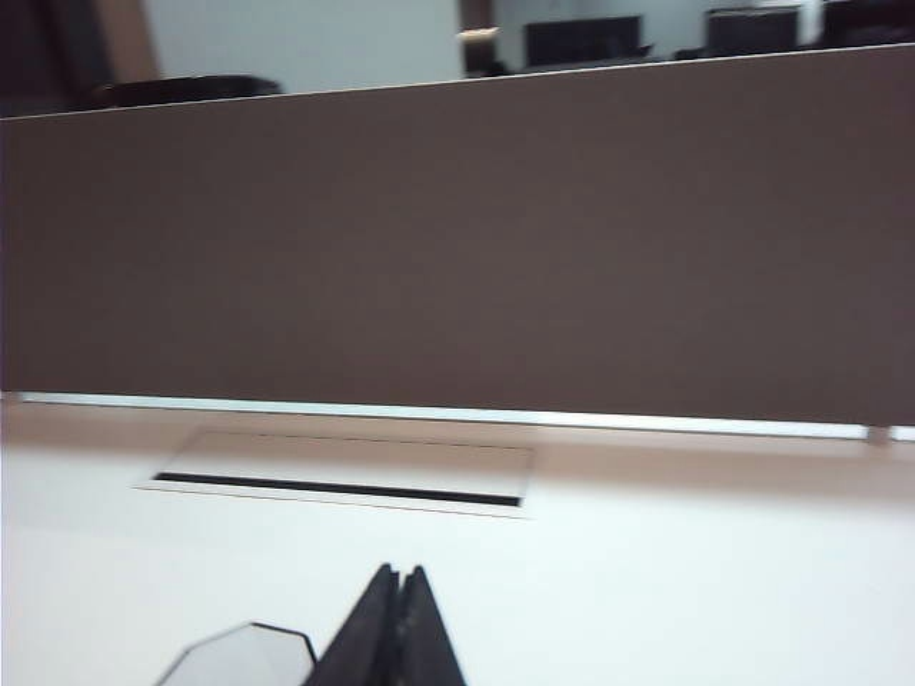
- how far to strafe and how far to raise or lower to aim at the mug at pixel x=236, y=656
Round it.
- Shift 11 cm left and 23 cm down.
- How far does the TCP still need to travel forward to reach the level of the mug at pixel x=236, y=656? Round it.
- Around 13 cm to go.
